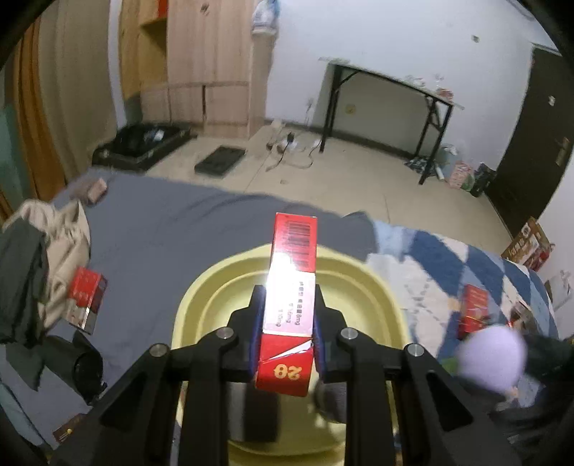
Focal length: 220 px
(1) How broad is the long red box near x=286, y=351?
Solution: 22mm.
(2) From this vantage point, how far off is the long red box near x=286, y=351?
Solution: 87mm.
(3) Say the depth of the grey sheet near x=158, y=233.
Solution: 316mm.
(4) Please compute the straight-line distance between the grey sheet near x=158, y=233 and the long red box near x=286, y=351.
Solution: 308mm.
